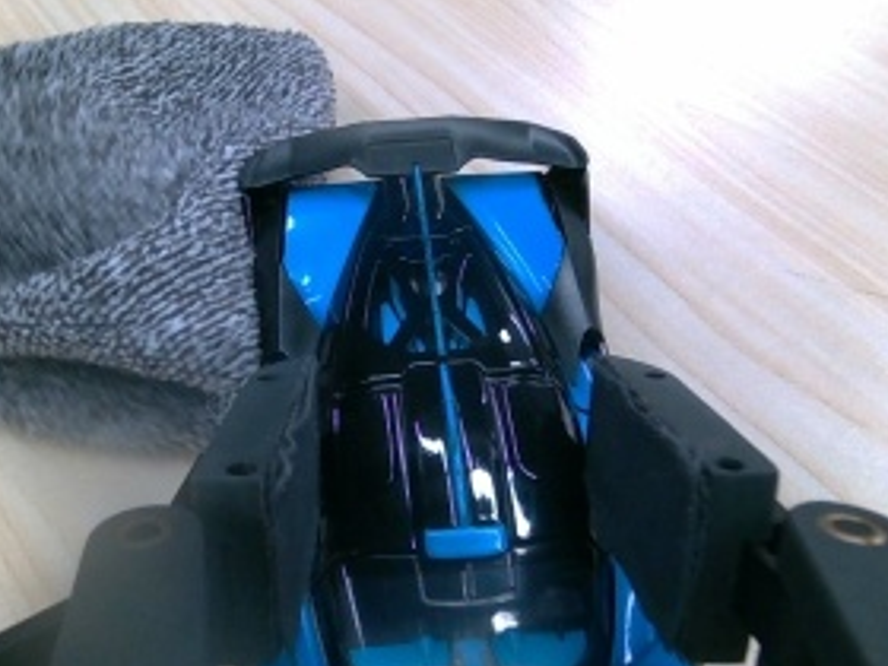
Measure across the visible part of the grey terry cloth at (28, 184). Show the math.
True size: about 8.0 cm
Edges: (28, 45), (28, 429)
Apparent size = 429 - 45 = 384 px
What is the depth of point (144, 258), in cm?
12.7
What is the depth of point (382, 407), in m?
0.092
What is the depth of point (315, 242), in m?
0.116
